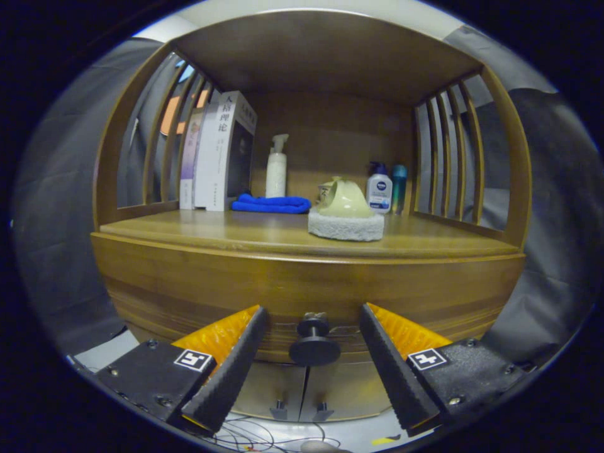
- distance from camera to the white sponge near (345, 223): 163 millimeters
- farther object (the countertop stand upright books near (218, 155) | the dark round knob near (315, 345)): the countertop stand upright books
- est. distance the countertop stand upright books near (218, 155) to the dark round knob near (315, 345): 345 millimeters
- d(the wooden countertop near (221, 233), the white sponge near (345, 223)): 107 millimeters
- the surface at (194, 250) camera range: 140 millimeters
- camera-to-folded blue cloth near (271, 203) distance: 350 millimeters
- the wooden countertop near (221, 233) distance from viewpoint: 167 millimeters
